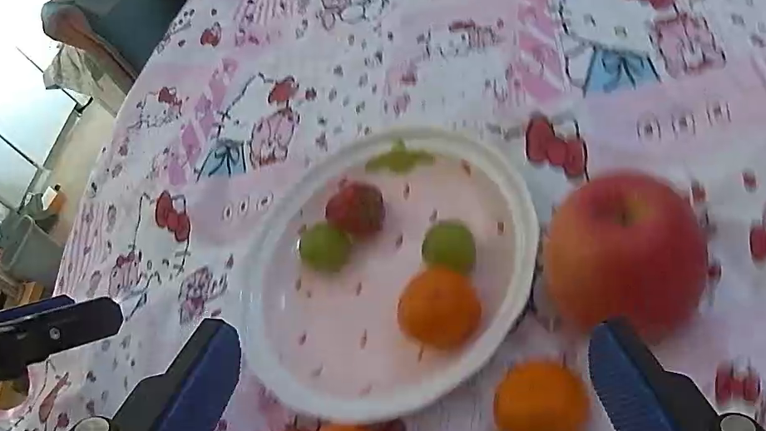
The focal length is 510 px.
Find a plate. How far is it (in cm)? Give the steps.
Position in the image: (325, 341)
Edges: (271, 390), (506, 161)
Size in pixels = sqrt((506 - 271)^2 + (390 - 161)^2) = 328 px
Actual size: about 19.4 cm
Distance = focal length * actual size / size in pixels = 510 * 19.4 / 328 = 30.2 cm
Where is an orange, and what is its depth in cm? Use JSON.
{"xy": [542, 405], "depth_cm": 20.2}
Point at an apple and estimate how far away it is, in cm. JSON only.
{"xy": [625, 244], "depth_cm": 20.1}
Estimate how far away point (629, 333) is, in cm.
10.1
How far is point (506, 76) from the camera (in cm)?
35.3
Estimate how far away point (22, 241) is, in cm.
128.2
